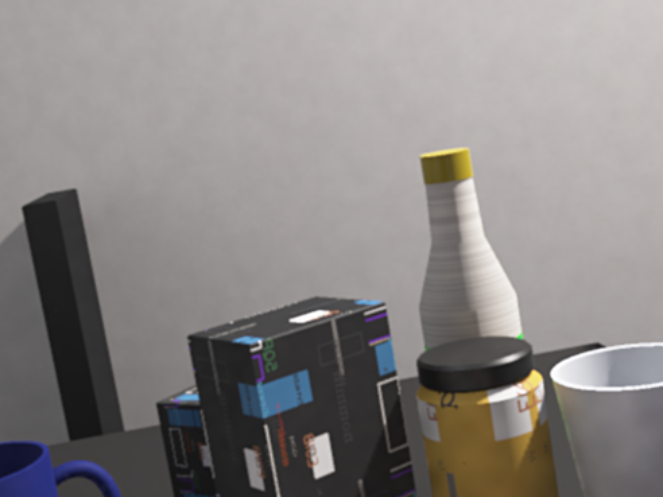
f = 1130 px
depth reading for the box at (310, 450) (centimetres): 58.2
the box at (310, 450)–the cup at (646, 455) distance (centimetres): 17.0
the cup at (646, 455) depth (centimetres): 57.6
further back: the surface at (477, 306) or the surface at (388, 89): surface at (388, 89)
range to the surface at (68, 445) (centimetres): 104.0
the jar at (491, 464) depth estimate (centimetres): 59.4
